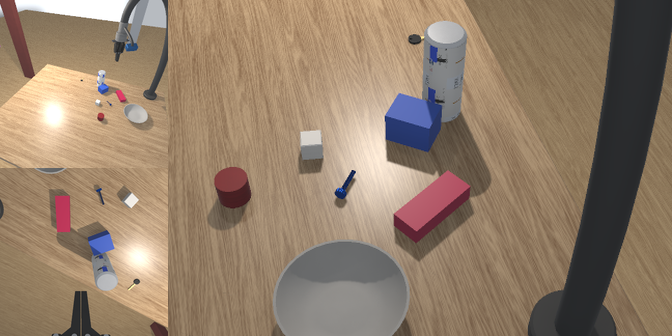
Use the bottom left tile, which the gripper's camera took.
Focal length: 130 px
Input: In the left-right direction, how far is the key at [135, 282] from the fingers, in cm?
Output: right: 18.9
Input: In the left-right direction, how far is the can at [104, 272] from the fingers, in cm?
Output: right: 5.3
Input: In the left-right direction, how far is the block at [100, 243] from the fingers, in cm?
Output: right: 5.5
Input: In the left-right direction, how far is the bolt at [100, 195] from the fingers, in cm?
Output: right: 5.1
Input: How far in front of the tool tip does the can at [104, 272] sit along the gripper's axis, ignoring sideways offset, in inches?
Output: 5.0
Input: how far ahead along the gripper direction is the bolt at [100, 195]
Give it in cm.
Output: 25.1
